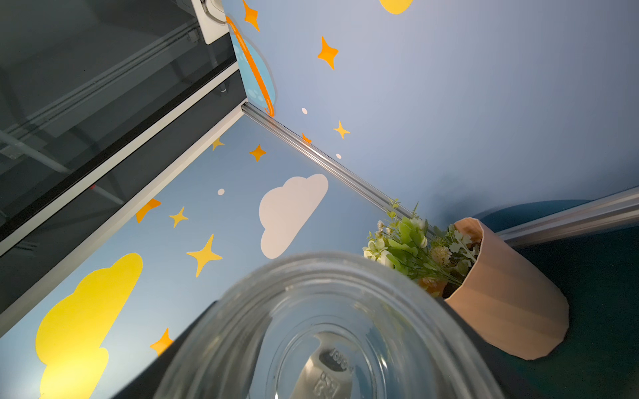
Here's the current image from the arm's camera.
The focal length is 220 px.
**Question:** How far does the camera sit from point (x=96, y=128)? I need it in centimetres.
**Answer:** It's roughly 181.9 centimetres from the lens.

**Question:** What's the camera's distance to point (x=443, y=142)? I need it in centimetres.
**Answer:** Roughly 46.3 centimetres from the viewpoint.

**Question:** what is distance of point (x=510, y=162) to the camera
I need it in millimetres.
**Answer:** That's 415 millimetres.

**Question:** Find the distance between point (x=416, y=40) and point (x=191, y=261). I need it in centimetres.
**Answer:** roughly 71.8 centimetres

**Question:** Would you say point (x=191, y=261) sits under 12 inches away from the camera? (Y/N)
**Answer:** N.

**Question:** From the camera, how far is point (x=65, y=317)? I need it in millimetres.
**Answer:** It's 549 millimetres away.

